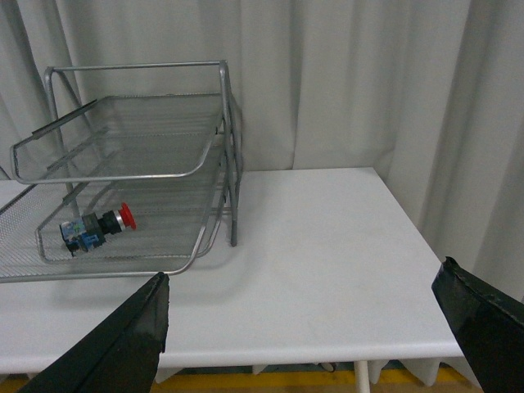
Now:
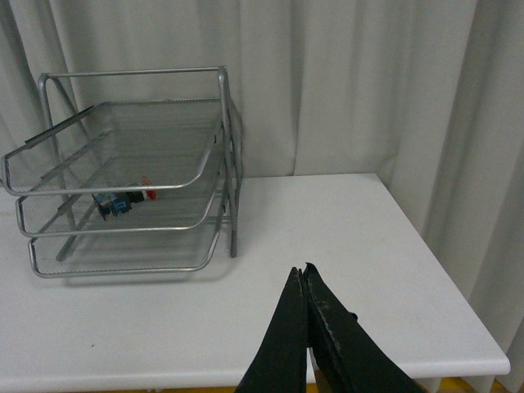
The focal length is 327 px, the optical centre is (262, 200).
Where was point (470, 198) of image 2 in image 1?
[465, 191]
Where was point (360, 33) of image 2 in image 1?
[358, 29]
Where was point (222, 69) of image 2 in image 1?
[223, 63]
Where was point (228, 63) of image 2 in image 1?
[229, 58]
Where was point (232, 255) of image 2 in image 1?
[233, 244]
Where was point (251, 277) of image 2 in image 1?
[251, 265]
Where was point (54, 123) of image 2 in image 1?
[59, 115]
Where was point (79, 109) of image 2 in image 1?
[82, 102]
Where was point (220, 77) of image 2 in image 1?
[221, 71]
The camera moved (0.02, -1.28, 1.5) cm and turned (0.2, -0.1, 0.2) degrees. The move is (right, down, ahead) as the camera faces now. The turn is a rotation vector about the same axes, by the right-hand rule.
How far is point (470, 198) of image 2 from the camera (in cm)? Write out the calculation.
In image 1: (465, 191)
Lens distortion: small
With the camera's turn undone = (465, 191) rotated by (-0.2, 0.1, -0.2) degrees = (466, 191)
Shift in y = 191 - 198 = -7 px, too small to triangulate
Depth by eye: about 67.6 cm
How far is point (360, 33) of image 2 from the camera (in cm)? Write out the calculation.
In image 1: (358, 29)
Lens distortion: small
With the camera's turn undone = (358, 29) rotated by (-0.2, 0.1, -0.2) degrees = (358, 30)
Shift in y = 30 - 33 = -3 px, too small to triangulate
Depth by eye: about 59.9 cm
